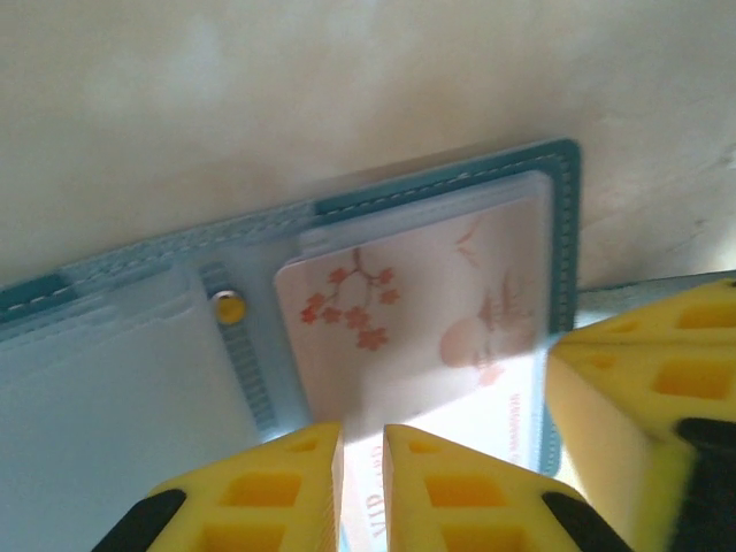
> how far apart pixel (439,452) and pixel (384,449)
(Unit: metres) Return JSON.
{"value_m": 0.023}
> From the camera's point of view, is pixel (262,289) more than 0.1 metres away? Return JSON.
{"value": false}
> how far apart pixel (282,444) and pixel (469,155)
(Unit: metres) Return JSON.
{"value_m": 0.066}
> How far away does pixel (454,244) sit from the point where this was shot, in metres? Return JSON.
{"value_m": 0.088}
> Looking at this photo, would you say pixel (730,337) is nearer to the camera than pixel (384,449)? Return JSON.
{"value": true}
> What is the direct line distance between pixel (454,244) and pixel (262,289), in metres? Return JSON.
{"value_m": 0.038}
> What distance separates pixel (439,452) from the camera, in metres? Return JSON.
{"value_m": 0.076}
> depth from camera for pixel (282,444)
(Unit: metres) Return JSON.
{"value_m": 0.079}
